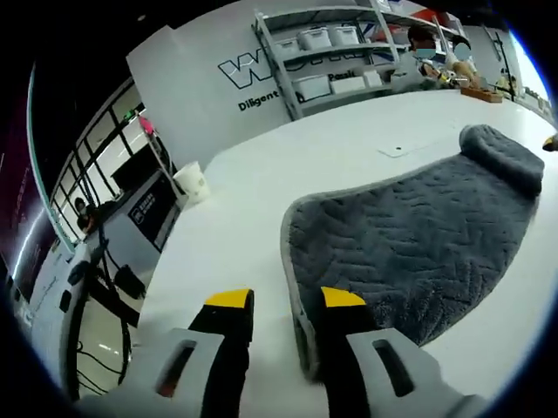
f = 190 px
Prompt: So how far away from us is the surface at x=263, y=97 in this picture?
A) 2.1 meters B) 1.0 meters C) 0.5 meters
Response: A

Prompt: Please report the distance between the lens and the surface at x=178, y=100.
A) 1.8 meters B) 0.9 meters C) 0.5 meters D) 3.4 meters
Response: A

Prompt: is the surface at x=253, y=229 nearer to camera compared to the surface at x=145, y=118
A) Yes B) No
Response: A

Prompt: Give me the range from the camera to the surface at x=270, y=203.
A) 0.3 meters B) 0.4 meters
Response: A

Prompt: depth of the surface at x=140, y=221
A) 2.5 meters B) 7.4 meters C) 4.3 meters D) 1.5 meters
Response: D

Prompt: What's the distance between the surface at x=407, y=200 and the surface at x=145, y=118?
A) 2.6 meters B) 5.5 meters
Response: A

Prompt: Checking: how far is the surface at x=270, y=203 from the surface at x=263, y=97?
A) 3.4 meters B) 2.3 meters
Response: B

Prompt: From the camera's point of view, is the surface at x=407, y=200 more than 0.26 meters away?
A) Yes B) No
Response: B

